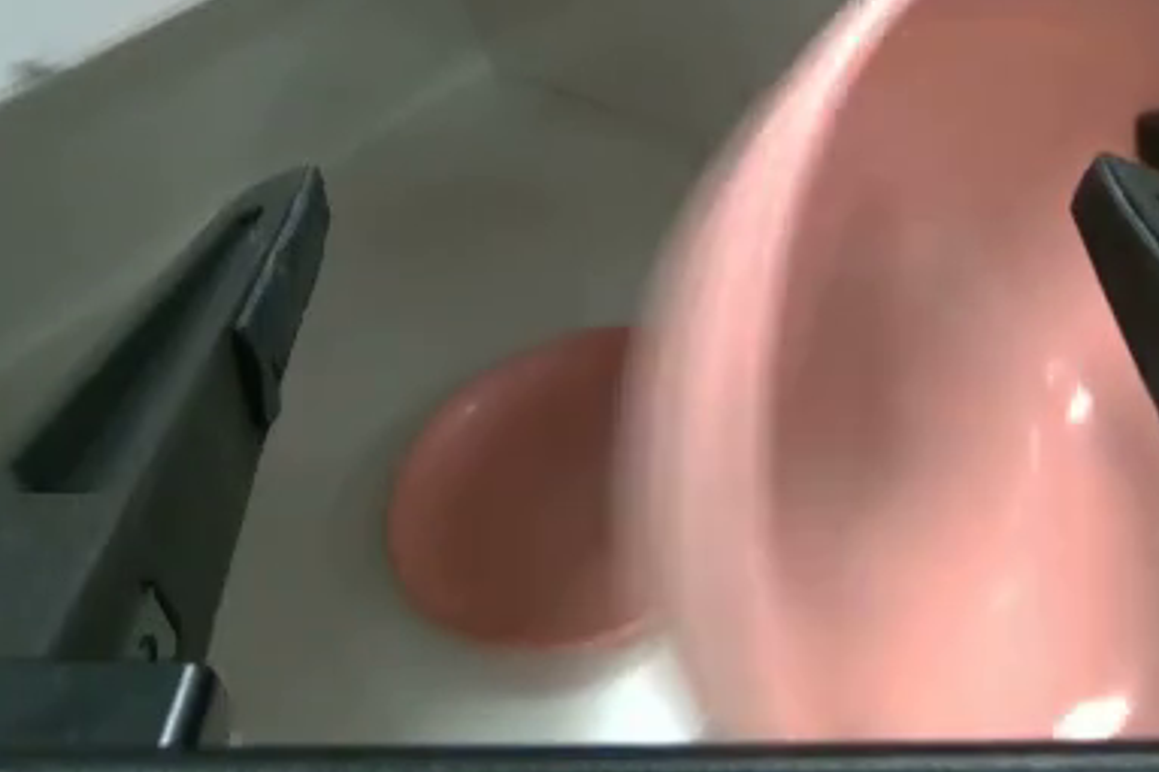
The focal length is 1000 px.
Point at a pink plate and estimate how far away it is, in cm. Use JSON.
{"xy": [509, 573], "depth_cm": 40.8}
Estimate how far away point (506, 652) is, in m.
0.394
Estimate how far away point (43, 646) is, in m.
0.067
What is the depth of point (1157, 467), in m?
0.181
